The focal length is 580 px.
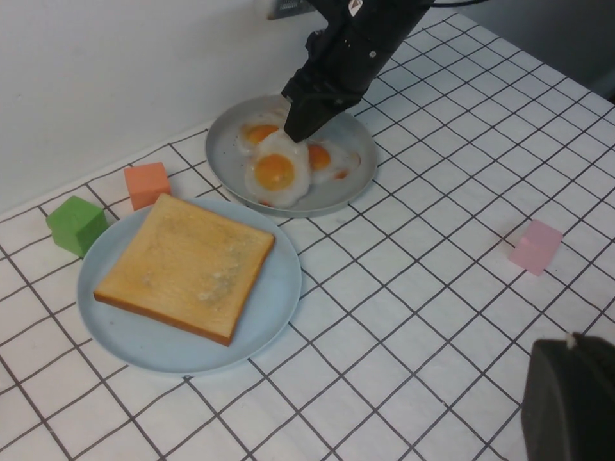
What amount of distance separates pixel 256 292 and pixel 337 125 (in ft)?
0.831

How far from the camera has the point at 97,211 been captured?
534 millimetres

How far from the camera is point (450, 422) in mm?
463

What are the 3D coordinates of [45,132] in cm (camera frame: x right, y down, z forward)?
(-23.6, -8.8, 54.2)

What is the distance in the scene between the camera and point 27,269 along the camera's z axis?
1.738 ft

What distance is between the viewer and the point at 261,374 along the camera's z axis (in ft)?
1.570

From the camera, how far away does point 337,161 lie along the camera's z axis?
25.59 inches

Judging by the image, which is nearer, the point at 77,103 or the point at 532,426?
the point at 532,426

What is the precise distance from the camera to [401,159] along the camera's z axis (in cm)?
67.6

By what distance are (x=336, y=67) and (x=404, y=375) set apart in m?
0.277

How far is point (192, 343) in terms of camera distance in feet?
1.610

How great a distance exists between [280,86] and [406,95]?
167 millimetres

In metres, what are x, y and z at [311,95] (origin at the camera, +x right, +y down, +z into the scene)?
(0.003, -0.123, 0.528)

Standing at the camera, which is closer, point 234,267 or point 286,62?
point 234,267

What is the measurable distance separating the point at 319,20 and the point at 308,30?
1.8 centimetres

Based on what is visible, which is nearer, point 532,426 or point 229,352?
point 532,426

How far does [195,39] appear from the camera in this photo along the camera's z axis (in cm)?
59.0

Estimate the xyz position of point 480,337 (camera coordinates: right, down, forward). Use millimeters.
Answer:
(158, 98, 520)

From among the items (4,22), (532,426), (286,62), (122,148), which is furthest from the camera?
(286,62)

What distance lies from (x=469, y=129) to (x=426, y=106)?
2.58 inches

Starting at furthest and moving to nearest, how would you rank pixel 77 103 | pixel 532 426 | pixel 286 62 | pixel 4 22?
pixel 286 62 > pixel 77 103 > pixel 4 22 > pixel 532 426

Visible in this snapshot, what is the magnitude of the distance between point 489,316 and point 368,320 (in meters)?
0.116

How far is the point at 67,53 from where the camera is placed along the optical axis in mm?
509
